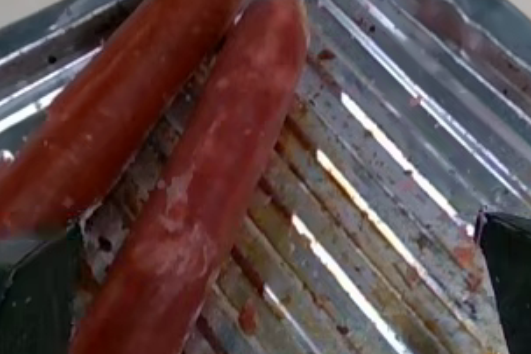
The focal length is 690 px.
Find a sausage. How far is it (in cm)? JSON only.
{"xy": [100, 118], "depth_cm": 12.9}
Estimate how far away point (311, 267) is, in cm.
12.8
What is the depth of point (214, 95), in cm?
13.0
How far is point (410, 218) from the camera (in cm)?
13.1
